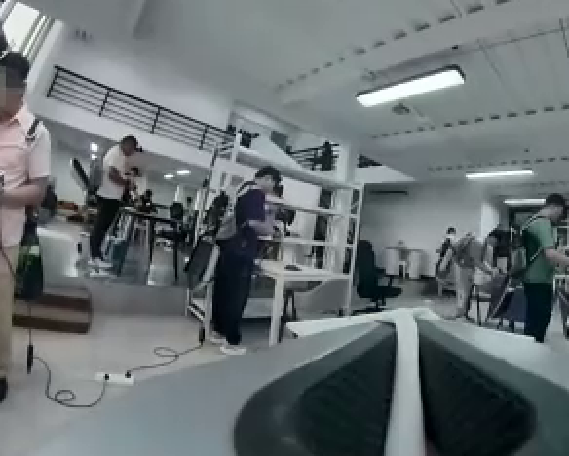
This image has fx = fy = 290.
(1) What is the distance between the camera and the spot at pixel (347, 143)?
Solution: Approx. 4621 millimeters
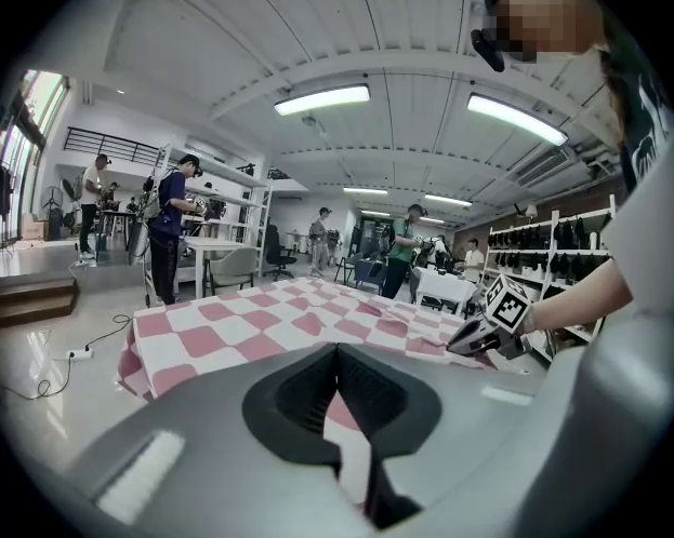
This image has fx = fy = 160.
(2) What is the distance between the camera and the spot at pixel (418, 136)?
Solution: Approx. 2057 millimeters
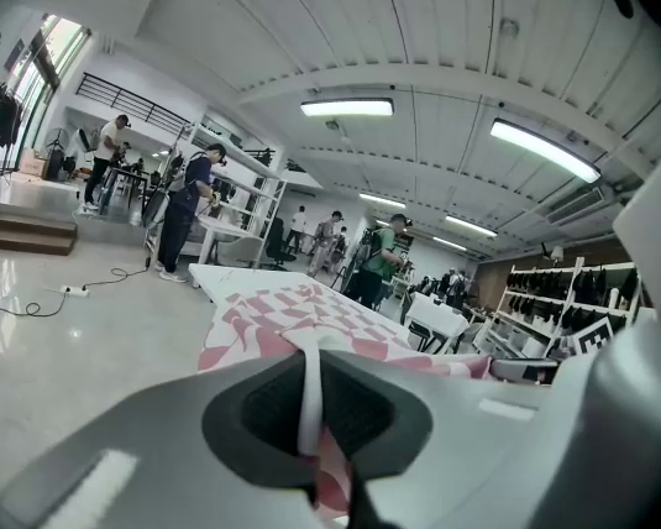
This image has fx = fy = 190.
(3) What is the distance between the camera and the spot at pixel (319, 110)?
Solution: Approx. 1913 millimeters
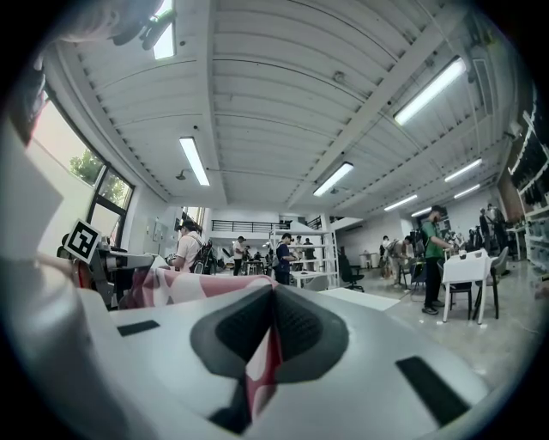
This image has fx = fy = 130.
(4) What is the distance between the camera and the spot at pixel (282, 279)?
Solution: Approx. 2525 millimeters
